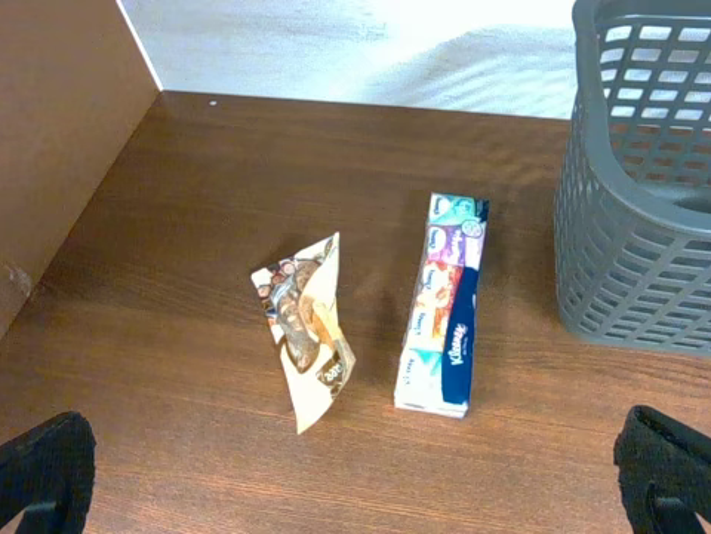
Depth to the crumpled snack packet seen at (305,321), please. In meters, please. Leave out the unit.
0.528
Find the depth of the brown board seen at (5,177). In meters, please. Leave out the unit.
0.593
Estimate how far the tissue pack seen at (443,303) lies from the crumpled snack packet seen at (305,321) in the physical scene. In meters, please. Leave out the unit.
0.151
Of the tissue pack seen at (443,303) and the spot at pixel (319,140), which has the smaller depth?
tissue pack seen at (443,303)
